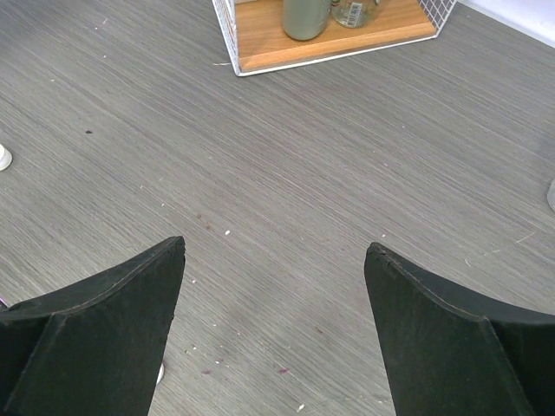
Determine whether the small round white plastic cap seen at 6,158 is within 200 mm of the end-effector fingertips. True or false?
false
How much further along its pointing direction must the tool tip go to reach the level of the bottle seen at 305,17? I need it in millimeters.
About 377 mm, forward only.
Which side of the fingers is the bottle seen at 305,17 on, and how far over? I need it in millimeters.
About 35 mm right, I think.
